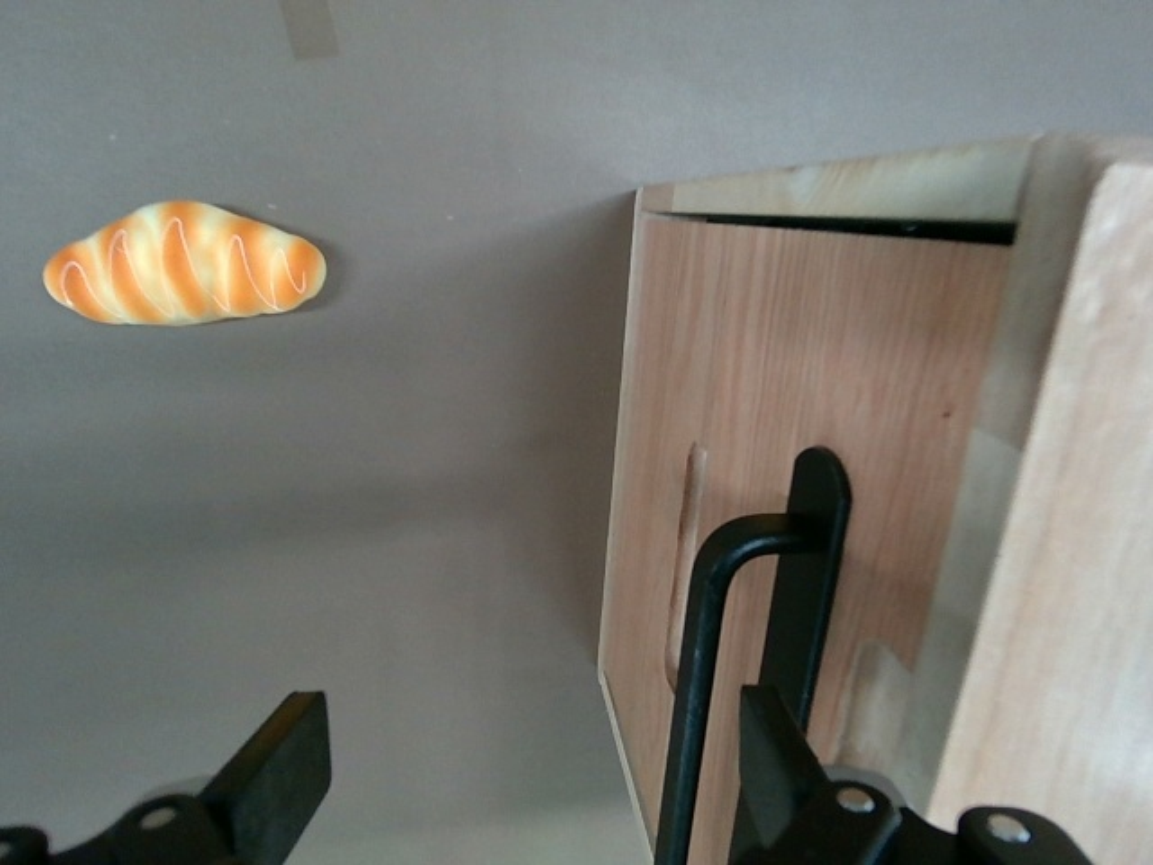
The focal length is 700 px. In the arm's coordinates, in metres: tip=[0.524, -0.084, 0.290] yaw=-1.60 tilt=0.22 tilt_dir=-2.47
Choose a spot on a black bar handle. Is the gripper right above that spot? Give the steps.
Black bar handle: at (696, 694)
Where the gripper would land: (490, 375)
Error right in the picture ≈ 0.050 m
Error up in the picture ≈ -0.037 m
Picture right, in the arm's axes = (cos(yaw), sin(yaw)) = (cos(-1.60), sin(-1.60)) = (-0.029, -1.000)
Picture up, in the arm's axes = (-sin(yaw), cos(yaw)) = (1.000, -0.029)
Move = error right × picture right + error up × picture up = 0.050 × (-0.029, -1.000) + (-0.037) × (1.000, -0.029) = (-0.038, -0.049) m
Target = tip + move = (0.524, -0.084) + (-0.038, -0.049) = (0.486, -0.133) m
Length of the move = √((-0.038)² + (-0.049)²) = 0.062 m
Lined up (within 0.02 m)? 0.062 ≥ 0.02, so no
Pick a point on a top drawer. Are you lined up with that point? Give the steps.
Top drawer: at (1065, 521)
Where the gripper would land: (490, 375)
Error right in the picture ≈ 0.096 m
Error up in the picture ≈ 0.048 m, after correcting for the viewing angle (in raw pixels, the point is below the landing spot)
Picture right, in the arm's axes = (cos(yaw), sin(yaw)) = (cos(-1.60), sin(-1.60)) = (-0.029, -1.000)
Picture up, in the arm's axes = (-sin(yaw), cos(yaw)) = (1.000, -0.029)
Move = error right × picture right + error up × picture up = 0.096 × (-0.029, -1.000) + 0.048 × (1.000, -0.029) = (0.045, -0.097) m
Target = tip + move = (0.524, -0.084) + (0.045, -0.097) = (0.569, -0.181) m
Length of the move = √(0.045² + (-0.097)²) = 0.107 m
Lined up (within 0.02 m)? 0.107 ≥ 0.02, so no
